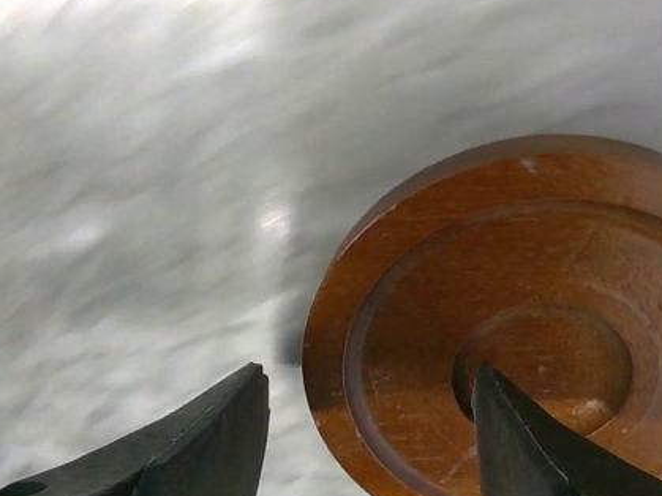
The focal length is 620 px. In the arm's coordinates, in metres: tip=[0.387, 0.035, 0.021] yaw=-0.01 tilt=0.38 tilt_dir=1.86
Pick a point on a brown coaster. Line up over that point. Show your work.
Brown coaster: at (577, 264)
Where the gripper would land: (369, 378)
Error right in the picture ≈ 0.045 m
Error up in the picture ≈ 0.031 m
Picture right, in the arm's axes = (cos(yaw), sin(yaw)) = (cos(-0.01), sin(-0.01)) = (1.000, -0.010)
Picture up, in the arm's axes = (-sin(yaw), cos(yaw)) = (0.010, 1.000)
Move = error right × picture right + error up × picture up = 0.045 × (1.000, -0.010) + 0.031 × (0.010, 1.000) = (0.045, 0.031) m
New position = tip + move = (0.387, 0.035) + (0.045, 0.031) = (0.432, 0.066) m
Distance to move = √(0.045² + 0.031²) = 0.055 m
Lined up to begin with (within 0.02 m)? 0.055 ≥ 0.02, so no
